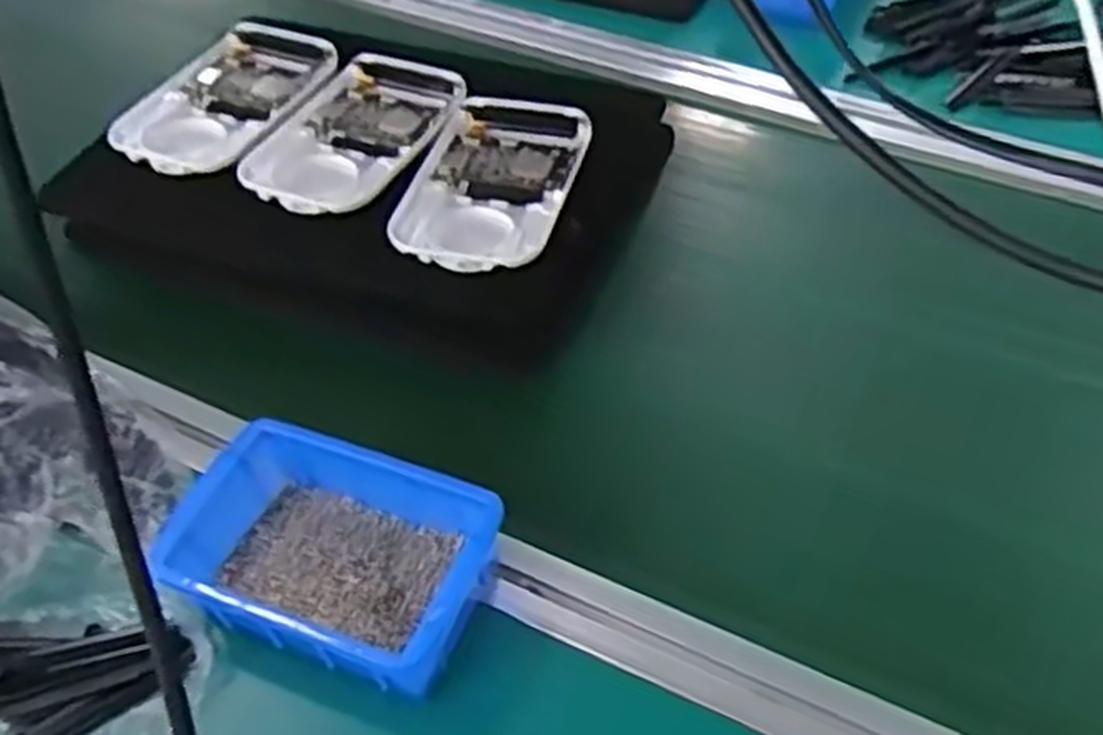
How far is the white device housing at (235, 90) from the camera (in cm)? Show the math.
Opposite edges: (146, 164), (312, 36)
Physical size: about 14.5 cm
Apparent size = sqrt((312 - 146)^2 + (164 - 36)^2) = 210 px
Focal length: about 1020 px
Depth = focal length * physical size / apparent size = 1020 * 14.5 / 210 = 70.4 cm
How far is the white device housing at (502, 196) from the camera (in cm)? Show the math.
Opposite edges: (525, 102), (451, 273)
Physical size: about 11.7 cm
Apparent size = sqrt((525 - 451)^2 + (273 - 102)^2) = 186 px
Depth = focal length * physical size / apparent size = 1020 * 11.7 / 186 = 64.2 cm
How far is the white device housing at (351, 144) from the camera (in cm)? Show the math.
Opposite edges: (286, 211), (444, 69)
Physical size: about 14.1 cm
Apparent size = sqrt((444 - 286)^2 + (211 - 69)^2) = 212 px
Depth = focal length * physical size / apparent size = 1020 * 14.1 / 212 = 67.8 cm
